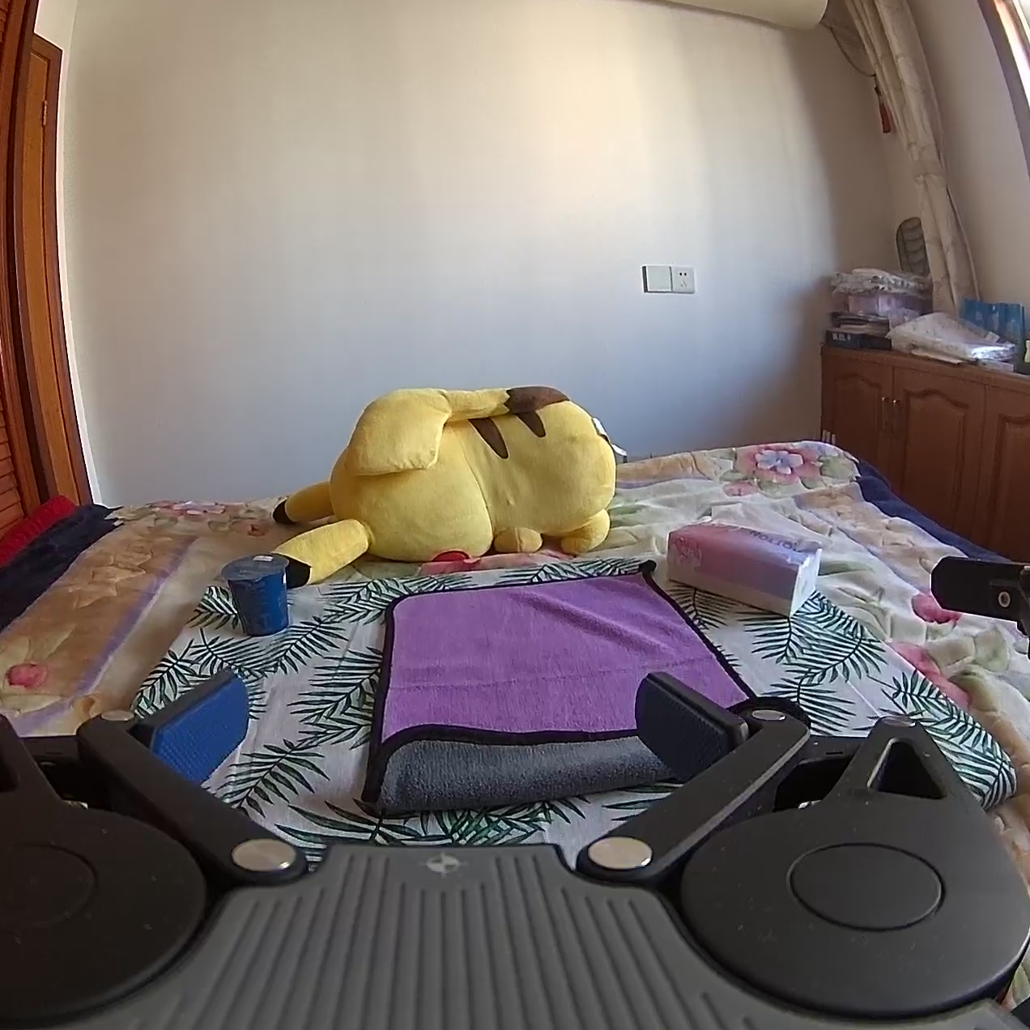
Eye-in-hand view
Question: Would the tissue pack be right of centre in a horizontally flipped copy of this image?
Answer: no

Question: If the tissue pack is struck on the side facing toward the yellow plush toy, which way does it get knocked from the camera's view, right or left?
Answer: right

Question: Suppose the blue cup got nudged directly away from the yellow plush toy. Would it move to the right or left in the image?
Answer: left

